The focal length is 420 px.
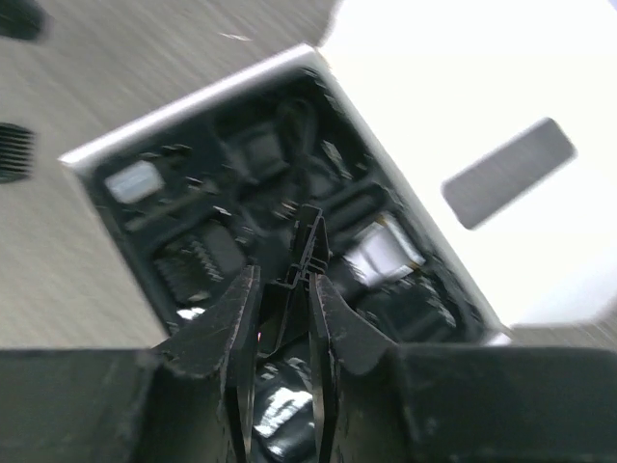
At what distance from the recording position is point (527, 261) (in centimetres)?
32.9

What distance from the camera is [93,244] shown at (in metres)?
0.323

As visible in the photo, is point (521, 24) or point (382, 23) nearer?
point (382, 23)

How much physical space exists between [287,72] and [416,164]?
0.124 metres

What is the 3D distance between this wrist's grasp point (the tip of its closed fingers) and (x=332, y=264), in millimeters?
162

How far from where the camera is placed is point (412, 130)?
337 mm

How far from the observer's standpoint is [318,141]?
351mm

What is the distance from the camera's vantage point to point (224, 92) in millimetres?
310

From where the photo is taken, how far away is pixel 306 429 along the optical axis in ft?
0.925

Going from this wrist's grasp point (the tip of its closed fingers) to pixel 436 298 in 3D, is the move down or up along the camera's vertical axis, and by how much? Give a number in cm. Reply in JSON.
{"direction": "down", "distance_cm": 3.4}

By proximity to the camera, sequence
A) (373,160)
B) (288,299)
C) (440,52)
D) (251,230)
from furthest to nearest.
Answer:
(440,52), (373,160), (251,230), (288,299)

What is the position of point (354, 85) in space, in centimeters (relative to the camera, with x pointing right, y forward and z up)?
(3.6, 33.3, 11.6)

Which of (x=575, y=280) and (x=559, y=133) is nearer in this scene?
(x=575, y=280)

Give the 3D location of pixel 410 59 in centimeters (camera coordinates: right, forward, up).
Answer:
(8.7, 36.1, 14.8)

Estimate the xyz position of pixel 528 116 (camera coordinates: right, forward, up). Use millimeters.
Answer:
(196, 375, 103)

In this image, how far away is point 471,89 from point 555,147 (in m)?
0.090

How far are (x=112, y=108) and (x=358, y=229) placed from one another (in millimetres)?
233

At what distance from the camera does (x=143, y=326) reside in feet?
1.038

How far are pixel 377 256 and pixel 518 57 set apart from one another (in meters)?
0.242

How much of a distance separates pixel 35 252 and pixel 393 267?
0.276 m

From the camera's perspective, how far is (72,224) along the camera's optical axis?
0.323 meters

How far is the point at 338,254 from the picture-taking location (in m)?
0.312

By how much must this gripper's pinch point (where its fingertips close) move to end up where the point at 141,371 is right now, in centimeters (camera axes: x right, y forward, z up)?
(-0.9, -10.9, 0.3)

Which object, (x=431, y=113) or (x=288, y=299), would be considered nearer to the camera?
(x=288, y=299)

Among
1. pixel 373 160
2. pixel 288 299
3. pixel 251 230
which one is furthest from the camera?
pixel 373 160

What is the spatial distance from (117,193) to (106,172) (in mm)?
17

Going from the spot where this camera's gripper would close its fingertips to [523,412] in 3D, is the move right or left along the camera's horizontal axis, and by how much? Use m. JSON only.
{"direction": "right", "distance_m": 0.024}
